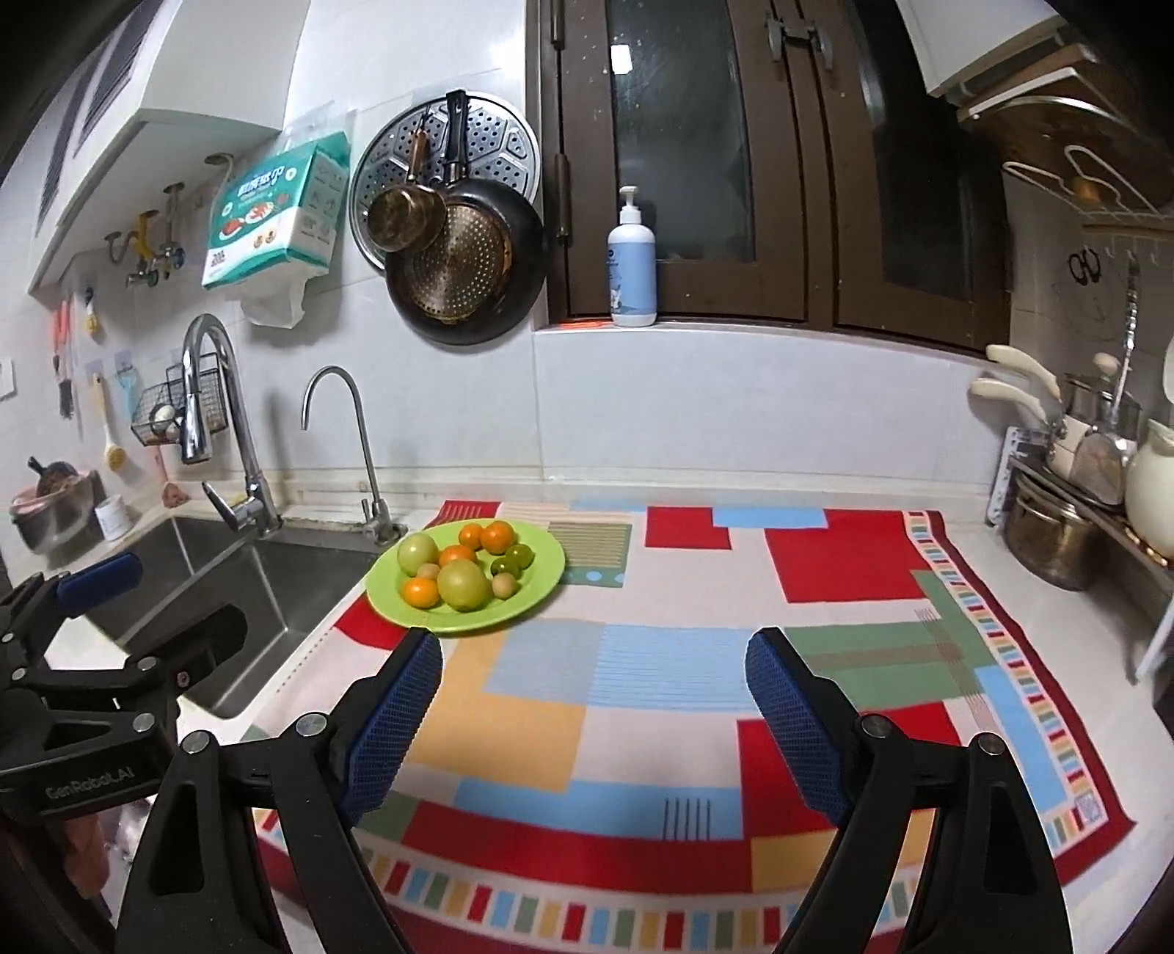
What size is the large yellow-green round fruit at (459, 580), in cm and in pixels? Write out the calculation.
True size ≈ 5.1 cm
Edges: (450, 563), (476, 609)
Size in pixels = √((476 - 450)² + (609 - 563)²) = 53 px
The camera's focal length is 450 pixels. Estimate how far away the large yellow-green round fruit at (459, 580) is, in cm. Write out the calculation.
Depth = focal length × true size / size in pixels = 450 × 5.1 / 53 = 43.3 cm
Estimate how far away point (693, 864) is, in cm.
19.6
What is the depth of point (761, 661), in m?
0.10
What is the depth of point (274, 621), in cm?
43.6
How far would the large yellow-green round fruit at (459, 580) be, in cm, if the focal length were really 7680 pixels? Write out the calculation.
Depth = focal length × true size / size in pixels = 7680 × 5.1 / 53 = 739.0 cm
